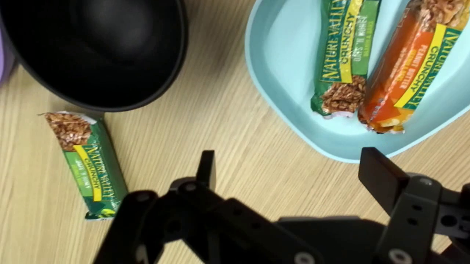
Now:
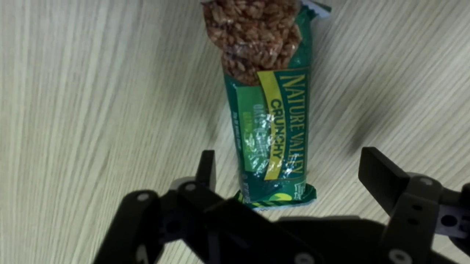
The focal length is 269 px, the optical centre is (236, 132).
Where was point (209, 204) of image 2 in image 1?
on the gripper
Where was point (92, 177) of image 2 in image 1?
out of view
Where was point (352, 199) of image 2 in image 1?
hidden
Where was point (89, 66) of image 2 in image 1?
out of view
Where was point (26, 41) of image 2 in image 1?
out of view
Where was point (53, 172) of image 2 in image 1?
out of view
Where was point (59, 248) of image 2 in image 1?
out of view
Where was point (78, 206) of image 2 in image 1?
out of view
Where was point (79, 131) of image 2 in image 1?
out of view
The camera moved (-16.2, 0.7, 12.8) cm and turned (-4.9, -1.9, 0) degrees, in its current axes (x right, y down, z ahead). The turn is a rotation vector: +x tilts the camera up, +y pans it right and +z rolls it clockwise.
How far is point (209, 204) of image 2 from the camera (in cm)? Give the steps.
Match in image 1: it moves with the camera, so can't triangulate
Depth: about 10.4 cm
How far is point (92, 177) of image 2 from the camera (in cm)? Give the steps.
Match in image 1: out of view, so can't triangulate
Depth: about 20.0 cm
